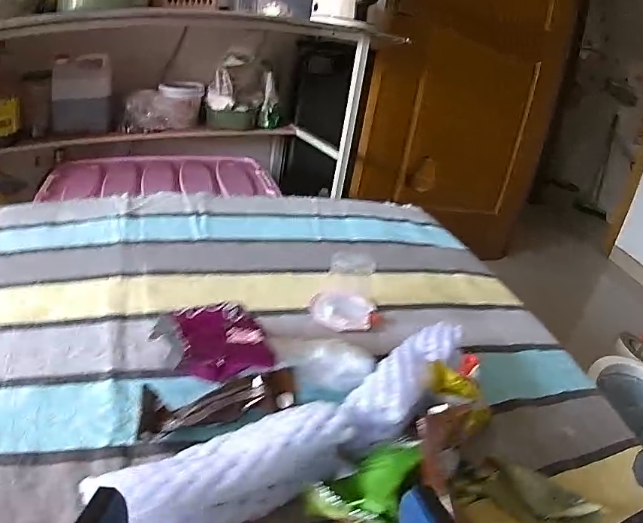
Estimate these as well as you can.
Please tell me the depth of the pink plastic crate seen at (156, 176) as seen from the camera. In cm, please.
Its depth is about 102.3 centimeters.
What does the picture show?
Assorted wrappers and a long white foam sleeve lie on a striped cloth, with shelves and a wooden door behind.
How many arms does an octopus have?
Eight arms
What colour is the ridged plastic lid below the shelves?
Pink
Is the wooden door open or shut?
The wooden door is open.
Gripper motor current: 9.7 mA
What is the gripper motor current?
9.7 mA
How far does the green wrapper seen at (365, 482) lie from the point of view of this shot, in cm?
Approximately 16.6 centimeters.
